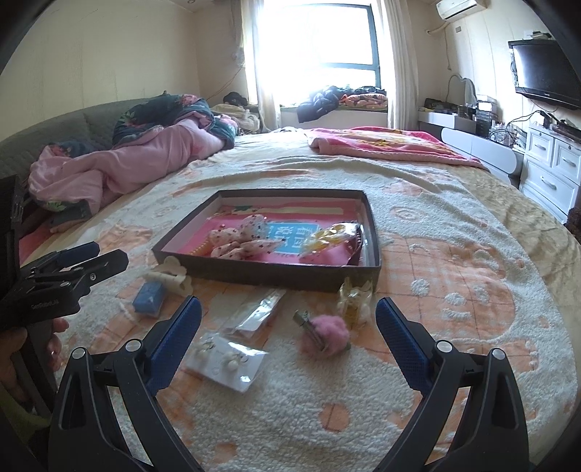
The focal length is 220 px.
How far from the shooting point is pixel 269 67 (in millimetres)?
2104

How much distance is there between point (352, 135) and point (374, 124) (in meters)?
1.76

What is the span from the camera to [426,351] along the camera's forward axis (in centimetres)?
6.3

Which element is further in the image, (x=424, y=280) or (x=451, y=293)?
(x=424, y=280)

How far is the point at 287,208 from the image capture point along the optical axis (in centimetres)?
42.7

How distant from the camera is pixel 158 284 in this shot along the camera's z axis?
0.24 meters

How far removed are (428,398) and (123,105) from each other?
2194 mm

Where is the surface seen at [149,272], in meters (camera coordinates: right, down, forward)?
(-0.182, 0.045, 0.250)

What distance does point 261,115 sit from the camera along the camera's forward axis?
2368mm

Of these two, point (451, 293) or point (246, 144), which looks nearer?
point (451, 293)

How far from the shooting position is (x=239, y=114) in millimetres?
2089

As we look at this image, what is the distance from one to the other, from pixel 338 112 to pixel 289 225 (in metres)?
2.67

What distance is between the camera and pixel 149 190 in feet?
2.31

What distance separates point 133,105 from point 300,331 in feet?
7.22

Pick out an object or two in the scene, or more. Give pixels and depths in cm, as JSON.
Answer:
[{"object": "blue box", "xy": [149, 298], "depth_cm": 21.3}, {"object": "pink pompom clip", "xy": [323, 332], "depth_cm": 16.4}, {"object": "pale clip", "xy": [354, 303], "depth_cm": 19.5}, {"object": "dark shallow box", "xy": [283, 278], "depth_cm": 24.2}]

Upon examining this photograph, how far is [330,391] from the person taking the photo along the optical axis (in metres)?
0.14

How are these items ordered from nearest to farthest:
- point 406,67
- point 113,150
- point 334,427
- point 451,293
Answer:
point 334,427 → point 451,293 → point 113,150 → point 406,67

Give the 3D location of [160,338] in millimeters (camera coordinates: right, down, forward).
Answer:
(-50, 40, 71)
